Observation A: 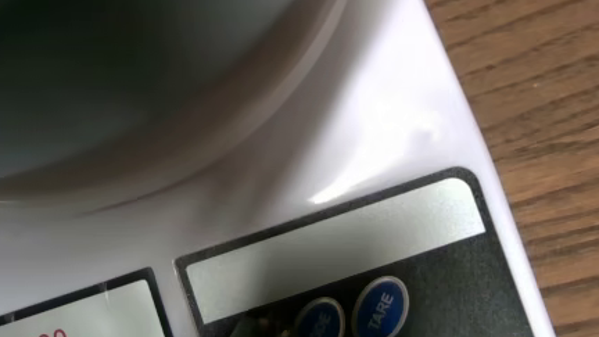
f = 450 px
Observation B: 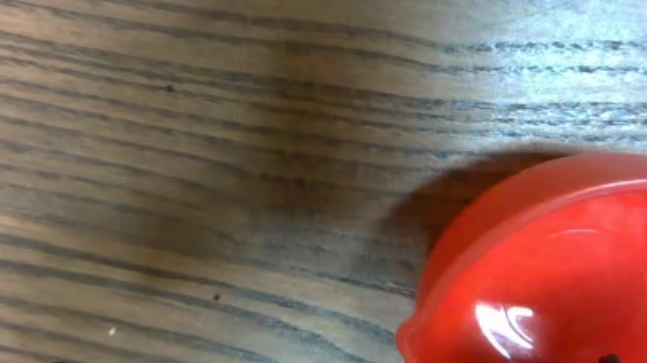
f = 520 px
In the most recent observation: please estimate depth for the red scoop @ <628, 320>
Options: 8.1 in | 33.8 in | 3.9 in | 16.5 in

3.9 in

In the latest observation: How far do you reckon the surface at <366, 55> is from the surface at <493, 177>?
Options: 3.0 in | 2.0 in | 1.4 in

1.4 in

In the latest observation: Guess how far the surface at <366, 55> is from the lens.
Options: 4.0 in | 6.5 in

4.0 in

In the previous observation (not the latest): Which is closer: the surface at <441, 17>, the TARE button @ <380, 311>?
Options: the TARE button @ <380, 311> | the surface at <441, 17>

the TARE button @ <380, 311>

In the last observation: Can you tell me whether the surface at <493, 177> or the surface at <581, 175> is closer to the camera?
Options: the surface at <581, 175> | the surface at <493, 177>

the surface at <581, 175>

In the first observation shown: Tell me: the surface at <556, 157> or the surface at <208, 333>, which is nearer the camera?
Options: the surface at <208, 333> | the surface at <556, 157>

the surface at <208, 333>

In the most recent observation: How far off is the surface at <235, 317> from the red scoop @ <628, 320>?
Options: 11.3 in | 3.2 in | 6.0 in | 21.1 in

3.2 in

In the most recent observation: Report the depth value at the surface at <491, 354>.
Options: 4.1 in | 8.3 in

4.1 in

